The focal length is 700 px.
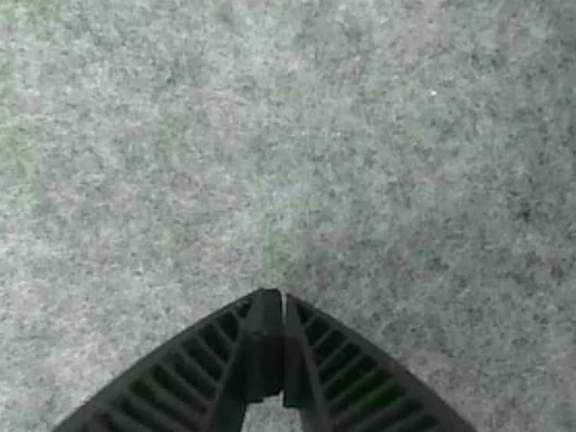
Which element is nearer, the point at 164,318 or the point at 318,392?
the point at 318,392

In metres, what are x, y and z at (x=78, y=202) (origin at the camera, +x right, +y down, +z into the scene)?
(-0.042, -0.003, 0.144)

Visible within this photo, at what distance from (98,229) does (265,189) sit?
0.114 ft

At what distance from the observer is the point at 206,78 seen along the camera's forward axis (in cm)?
14.4

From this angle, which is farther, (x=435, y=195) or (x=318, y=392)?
(x=435, y=195)

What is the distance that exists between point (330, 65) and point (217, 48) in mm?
24

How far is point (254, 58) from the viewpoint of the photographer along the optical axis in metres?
0.14

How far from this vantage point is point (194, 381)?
0.11 meters

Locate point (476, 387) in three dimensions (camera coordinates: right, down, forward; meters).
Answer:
(0.036, 0.033, 0.134)

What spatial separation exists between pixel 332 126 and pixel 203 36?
0.107ft

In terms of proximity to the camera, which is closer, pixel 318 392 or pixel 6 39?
pixel 318 392

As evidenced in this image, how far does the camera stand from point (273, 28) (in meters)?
0.14

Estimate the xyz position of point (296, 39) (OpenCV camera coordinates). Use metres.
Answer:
(0.002, -0.036, 0.143)

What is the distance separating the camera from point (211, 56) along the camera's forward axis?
0.14 m

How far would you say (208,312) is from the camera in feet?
0.46

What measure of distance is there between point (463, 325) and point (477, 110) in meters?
0.04

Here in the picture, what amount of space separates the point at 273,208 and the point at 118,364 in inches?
1.70

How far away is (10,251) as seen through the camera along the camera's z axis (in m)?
0.14

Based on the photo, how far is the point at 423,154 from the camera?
139 millimetres

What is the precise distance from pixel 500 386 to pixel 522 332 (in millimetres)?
11

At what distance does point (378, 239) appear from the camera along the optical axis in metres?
0.14
